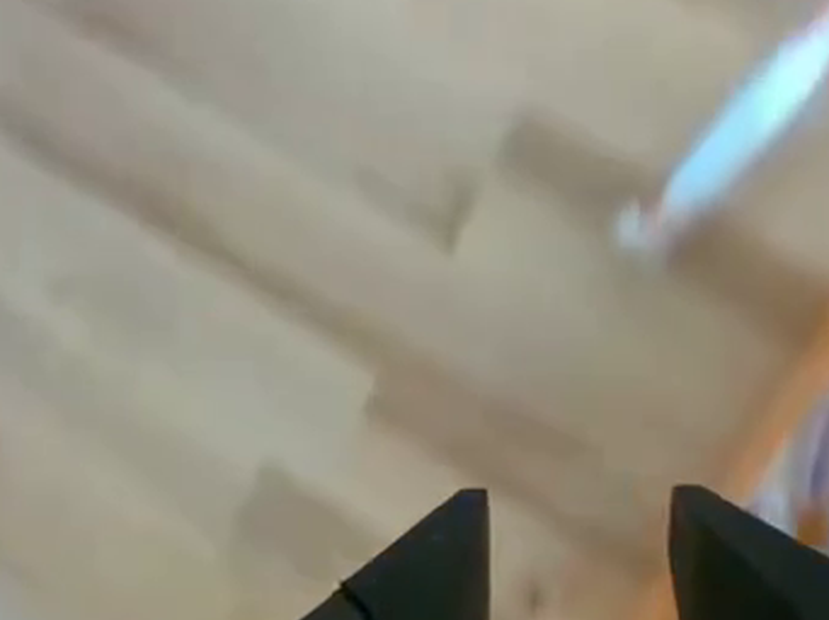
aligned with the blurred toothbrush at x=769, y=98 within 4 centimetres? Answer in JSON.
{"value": false}
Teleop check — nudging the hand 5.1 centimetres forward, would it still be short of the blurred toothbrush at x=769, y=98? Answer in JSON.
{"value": true}
